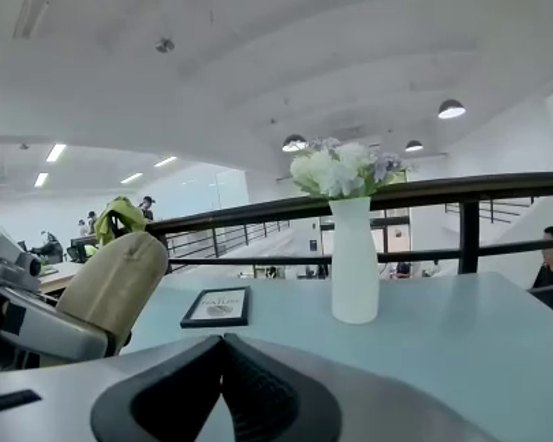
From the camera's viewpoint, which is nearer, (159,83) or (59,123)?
(59,123)

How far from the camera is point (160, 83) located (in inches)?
114.92

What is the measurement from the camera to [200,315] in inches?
18.31

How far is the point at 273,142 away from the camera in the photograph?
22.207 ft

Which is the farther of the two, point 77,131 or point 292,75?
point 292,75

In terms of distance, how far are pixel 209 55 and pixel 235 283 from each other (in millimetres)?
4145

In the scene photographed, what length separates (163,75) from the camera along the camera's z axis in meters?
2.95

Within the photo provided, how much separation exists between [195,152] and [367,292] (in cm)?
420.6

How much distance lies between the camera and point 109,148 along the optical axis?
89.77 inches

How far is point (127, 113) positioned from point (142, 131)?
0.37 metres

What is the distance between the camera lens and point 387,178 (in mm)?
432

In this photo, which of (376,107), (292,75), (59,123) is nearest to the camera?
(59,123)

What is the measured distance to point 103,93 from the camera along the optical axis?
200.7 centimetres

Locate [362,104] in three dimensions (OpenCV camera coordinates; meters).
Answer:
(2.302, -2.956, 4.987)

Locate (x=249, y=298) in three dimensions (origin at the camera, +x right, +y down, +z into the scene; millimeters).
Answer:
(-76, 231, 589)

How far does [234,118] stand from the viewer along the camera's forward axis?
5104 mm

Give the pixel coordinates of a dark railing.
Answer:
(447,190)

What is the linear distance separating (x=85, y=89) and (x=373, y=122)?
6570 millimetres
